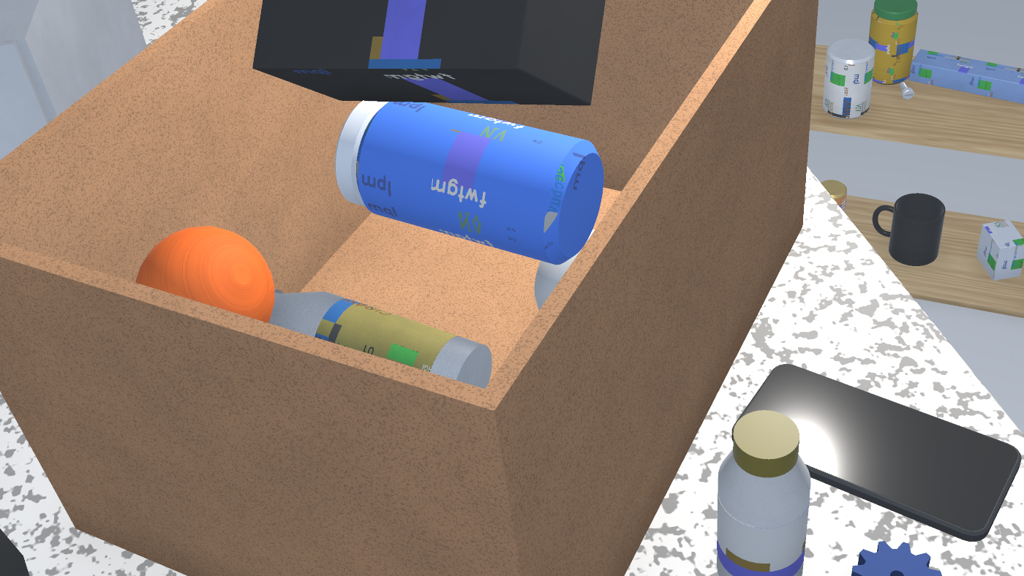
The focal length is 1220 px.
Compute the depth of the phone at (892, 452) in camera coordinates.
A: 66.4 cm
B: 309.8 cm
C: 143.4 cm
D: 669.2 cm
A
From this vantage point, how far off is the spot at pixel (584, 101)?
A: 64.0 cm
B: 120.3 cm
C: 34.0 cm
A
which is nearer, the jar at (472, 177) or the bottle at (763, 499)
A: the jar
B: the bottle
B
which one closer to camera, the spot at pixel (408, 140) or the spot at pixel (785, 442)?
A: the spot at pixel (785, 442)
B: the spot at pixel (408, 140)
A
